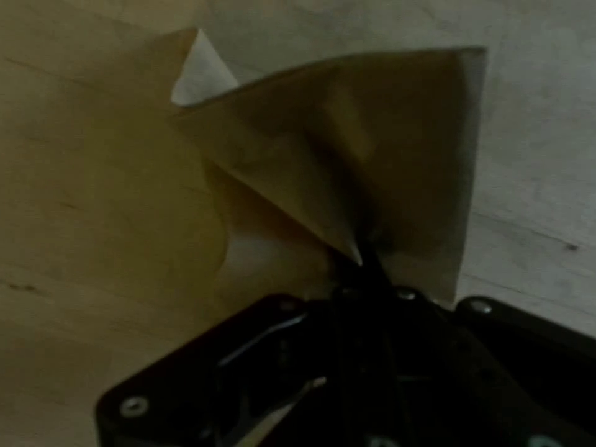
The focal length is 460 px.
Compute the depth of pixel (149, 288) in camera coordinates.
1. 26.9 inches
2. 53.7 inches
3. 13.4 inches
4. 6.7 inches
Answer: 4
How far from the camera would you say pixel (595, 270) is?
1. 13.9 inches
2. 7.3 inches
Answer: 2
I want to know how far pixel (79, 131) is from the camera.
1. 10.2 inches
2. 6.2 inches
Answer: 2
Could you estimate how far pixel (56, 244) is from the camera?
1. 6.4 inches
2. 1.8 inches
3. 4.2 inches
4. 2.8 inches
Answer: 1
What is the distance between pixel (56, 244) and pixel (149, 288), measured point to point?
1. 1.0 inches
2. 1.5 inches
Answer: 2
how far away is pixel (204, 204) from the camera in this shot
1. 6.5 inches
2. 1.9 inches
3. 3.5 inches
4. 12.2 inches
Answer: 1
